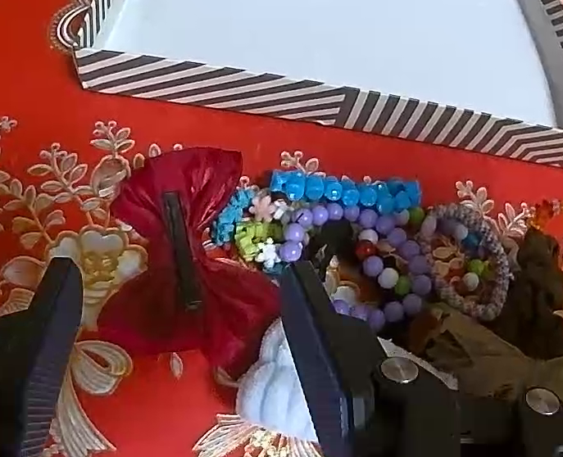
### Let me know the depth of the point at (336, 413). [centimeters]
about 8.3 cm

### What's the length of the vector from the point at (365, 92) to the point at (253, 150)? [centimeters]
about 6.6 cm

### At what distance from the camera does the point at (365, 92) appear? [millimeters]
about 245 mm

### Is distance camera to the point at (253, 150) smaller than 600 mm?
yep

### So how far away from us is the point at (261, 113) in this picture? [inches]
about 10.6 in

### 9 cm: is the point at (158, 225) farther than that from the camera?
yep

